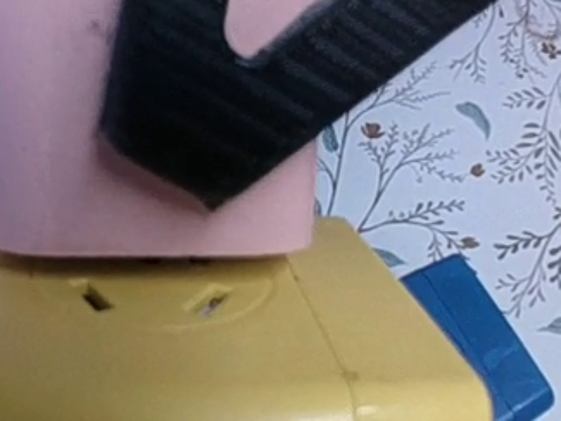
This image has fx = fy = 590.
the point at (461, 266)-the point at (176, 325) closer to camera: The point at (176, 325)
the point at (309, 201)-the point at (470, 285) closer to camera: The point at (309, 201)
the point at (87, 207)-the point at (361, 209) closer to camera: The point at (87, 207)
